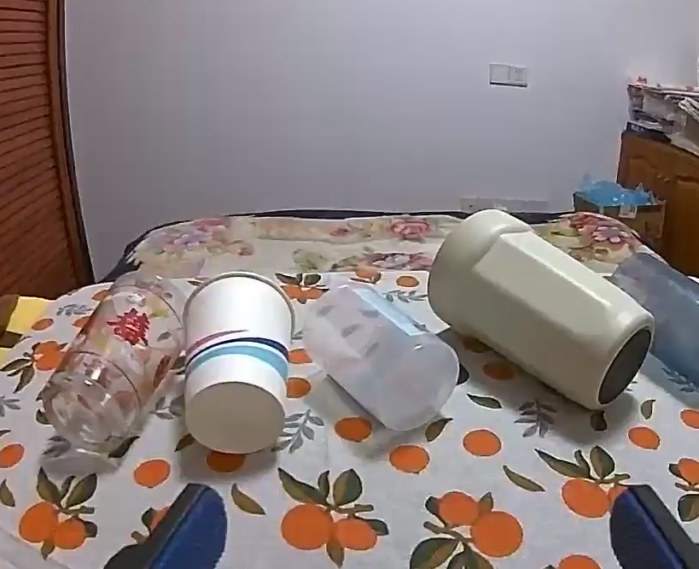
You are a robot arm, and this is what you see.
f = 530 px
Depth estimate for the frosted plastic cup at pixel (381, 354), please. about 26.4 centimeters
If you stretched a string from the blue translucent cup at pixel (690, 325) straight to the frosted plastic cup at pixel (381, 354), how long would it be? about 21.0 centimeters
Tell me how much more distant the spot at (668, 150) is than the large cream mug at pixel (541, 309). about 151.4 centimeters
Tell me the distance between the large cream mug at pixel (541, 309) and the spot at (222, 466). about 19.4 centimeters
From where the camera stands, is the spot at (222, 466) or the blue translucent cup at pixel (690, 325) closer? the spot at (222, 466)
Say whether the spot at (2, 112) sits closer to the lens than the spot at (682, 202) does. yes
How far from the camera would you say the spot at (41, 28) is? about 93.9 centimeters
